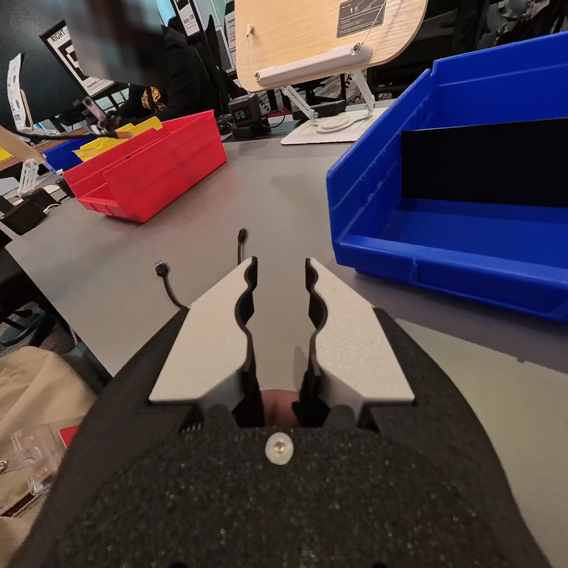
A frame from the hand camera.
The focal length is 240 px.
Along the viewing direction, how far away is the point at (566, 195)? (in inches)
8.2 in
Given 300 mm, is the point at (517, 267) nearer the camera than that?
yes
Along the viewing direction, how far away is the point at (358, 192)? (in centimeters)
20.6 cm
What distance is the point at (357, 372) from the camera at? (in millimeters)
69 mm
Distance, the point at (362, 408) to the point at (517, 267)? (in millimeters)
142 mm
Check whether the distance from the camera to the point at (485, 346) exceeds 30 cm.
no
